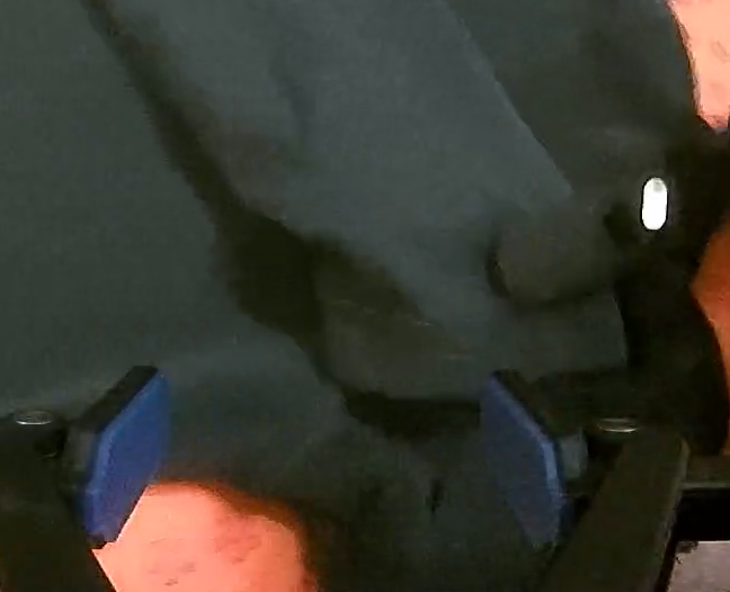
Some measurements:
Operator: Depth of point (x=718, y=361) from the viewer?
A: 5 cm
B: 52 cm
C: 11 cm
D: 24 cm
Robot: D
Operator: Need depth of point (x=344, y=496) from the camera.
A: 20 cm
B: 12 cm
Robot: A
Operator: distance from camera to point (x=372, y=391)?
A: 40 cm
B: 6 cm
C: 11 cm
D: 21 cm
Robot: D
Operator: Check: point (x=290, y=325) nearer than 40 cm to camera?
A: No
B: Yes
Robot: B
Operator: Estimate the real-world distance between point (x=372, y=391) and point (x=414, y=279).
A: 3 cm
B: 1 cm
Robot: A
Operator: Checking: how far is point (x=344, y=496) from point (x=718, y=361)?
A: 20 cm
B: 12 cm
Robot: B
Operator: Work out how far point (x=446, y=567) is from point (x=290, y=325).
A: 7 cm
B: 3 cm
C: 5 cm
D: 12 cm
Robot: A
